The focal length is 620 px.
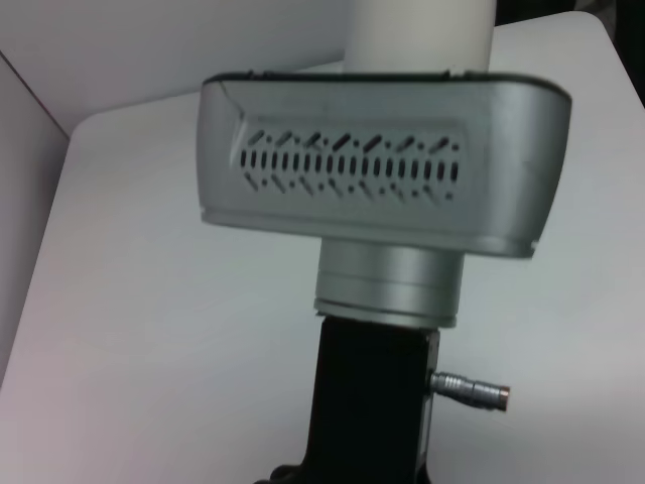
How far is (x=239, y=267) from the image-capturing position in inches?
23.60

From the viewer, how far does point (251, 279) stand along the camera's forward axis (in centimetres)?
59.0

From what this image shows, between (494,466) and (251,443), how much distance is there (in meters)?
0.197

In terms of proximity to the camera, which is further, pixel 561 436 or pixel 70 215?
pixel 70 215

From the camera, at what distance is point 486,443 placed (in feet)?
1.588

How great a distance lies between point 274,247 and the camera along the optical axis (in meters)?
0.602

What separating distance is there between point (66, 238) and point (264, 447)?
1.038 feet

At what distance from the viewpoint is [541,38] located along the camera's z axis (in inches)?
25.90

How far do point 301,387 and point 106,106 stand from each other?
1.592 ft

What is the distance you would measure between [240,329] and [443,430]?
201 millimetres

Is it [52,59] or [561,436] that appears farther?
[52,59]

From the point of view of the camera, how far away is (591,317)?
0.515 metres

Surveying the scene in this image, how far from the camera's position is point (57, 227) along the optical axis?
665mm

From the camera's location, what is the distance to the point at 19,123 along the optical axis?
0.742m

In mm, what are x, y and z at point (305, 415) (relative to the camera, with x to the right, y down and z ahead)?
(-14, 141, 522)

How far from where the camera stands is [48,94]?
2.586 ft

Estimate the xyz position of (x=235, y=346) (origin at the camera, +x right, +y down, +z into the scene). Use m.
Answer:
(-0.079, 0.089, 0.564)

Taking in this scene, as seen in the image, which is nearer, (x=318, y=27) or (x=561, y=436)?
(x=561, y=436)

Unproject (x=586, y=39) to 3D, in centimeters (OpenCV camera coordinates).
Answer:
(27.3, -21.7, 64.4)

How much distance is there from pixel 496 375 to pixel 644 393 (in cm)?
11.0

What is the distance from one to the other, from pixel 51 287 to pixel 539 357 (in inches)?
18.56
